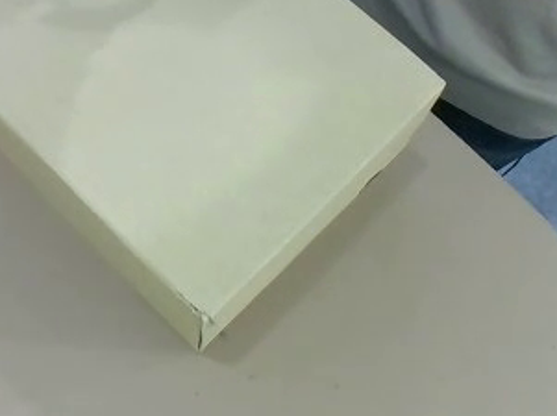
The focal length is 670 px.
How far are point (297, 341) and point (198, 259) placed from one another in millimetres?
141

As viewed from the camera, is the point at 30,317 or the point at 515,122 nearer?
the point at 30,317

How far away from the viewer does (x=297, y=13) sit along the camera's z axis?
16.57 inches

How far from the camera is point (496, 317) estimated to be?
0.495m

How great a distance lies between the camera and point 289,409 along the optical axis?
1.484 feet

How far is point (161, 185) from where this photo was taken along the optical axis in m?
0.370

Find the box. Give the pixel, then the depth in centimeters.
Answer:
(161,82), 39.2 centimeters

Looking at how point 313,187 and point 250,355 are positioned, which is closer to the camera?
point 313,187

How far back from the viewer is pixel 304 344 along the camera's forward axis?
1.539 feet

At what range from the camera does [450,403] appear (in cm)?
46.7

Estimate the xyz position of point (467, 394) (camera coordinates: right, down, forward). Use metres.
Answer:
(0.140, 0.136, 0.471)

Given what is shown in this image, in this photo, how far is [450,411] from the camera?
0.465 metres

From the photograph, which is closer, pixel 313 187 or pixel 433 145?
pixel 313 187

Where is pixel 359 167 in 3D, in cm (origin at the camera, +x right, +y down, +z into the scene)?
(4.7, -2.4, 39.0)

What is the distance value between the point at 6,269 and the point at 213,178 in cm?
19.1

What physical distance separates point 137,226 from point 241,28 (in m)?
0.143

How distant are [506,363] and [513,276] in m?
0.070

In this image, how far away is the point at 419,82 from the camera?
415mm
